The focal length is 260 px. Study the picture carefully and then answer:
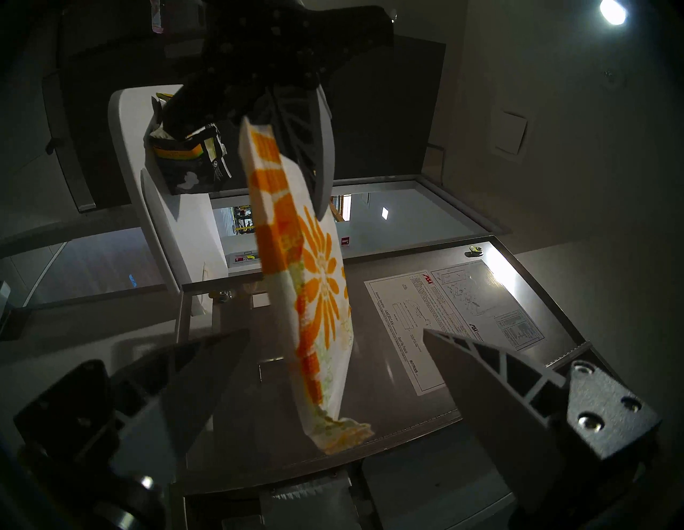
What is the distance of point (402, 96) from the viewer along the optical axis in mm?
1605

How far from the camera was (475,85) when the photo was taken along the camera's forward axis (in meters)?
1.611

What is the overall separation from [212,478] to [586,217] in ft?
5.675

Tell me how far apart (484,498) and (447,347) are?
1.298 feet

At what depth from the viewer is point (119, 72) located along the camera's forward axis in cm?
104.8

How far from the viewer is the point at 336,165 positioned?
1.774 meters

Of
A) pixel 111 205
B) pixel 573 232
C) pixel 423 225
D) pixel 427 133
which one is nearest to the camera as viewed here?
pixel 573 232

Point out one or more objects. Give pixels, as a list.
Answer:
- ceiling lamp (612, 11)

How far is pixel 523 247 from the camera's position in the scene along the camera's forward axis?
132.1cm

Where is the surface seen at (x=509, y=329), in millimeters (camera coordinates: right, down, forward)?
(298, 116, 418)

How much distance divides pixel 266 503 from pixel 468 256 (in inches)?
21.40

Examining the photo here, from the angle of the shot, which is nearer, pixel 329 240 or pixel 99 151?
pixel 329 240

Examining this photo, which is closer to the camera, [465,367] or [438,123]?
[465,367]

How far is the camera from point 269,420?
0.303 m

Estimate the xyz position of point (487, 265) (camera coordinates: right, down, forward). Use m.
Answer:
(0.317, 0.005, 0.527)

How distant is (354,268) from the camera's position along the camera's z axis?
0.495 metres

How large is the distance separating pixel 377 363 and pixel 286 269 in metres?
0.337

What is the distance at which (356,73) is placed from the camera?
143.5cm
